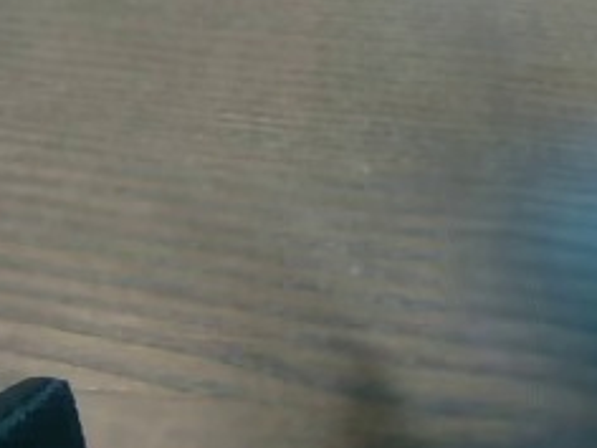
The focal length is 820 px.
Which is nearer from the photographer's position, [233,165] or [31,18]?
[233,165]

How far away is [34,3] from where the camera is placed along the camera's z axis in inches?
11.07

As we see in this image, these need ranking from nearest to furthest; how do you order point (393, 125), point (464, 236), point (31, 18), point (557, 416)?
point (557, 416) < point (464, 236) < point (393, 125) < point (31, 18)

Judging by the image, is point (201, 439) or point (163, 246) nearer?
point (201, 439)

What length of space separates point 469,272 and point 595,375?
41 mm

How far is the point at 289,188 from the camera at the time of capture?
0.764 ft

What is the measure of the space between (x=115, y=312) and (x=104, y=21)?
0.10 meters

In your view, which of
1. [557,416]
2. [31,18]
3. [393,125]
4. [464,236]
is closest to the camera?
[557,416]

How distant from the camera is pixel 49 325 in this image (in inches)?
8.86

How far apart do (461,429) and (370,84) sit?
4.12 inches

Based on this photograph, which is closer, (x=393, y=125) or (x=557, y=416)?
(x=557, y=416)

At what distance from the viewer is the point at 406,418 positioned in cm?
19.9

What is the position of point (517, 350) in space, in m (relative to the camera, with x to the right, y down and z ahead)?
(0.054, 0.031, 0.201)

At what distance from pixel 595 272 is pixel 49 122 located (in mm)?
163

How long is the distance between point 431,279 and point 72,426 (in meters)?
0.12

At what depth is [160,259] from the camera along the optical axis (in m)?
0.23

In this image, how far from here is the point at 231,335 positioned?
215 mm

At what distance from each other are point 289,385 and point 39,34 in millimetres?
144

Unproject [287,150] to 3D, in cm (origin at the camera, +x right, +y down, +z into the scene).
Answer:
(-0.3, -2.1, 23.9)

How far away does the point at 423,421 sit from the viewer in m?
0.20

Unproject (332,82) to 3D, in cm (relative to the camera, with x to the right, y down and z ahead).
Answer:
(1.1, -4.3, 24.9)

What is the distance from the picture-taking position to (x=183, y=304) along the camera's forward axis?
0.22 metres

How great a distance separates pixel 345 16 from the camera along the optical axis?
0.854 feet
